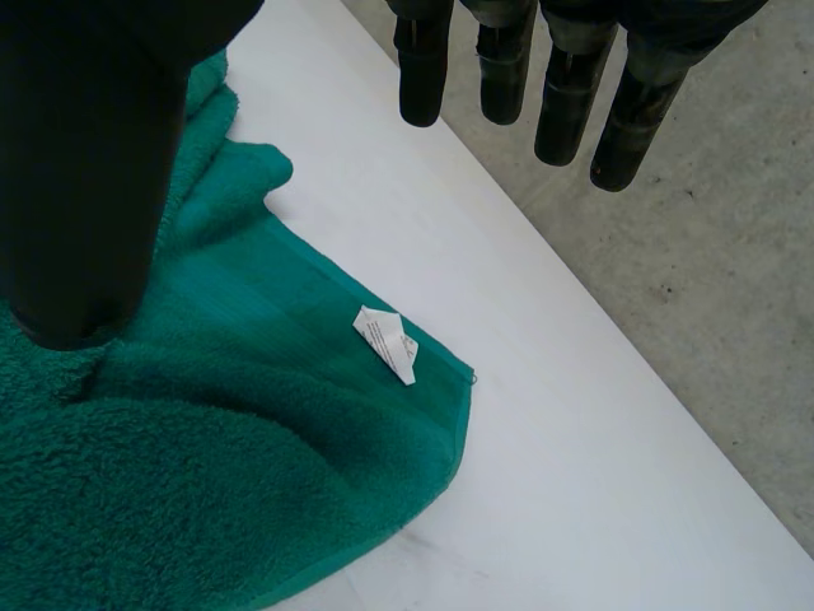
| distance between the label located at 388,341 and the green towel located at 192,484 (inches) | 6.6 |
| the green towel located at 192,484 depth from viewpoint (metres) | 0.157 |
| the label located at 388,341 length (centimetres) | 4.8 |
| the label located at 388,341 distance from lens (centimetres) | 31.0 |
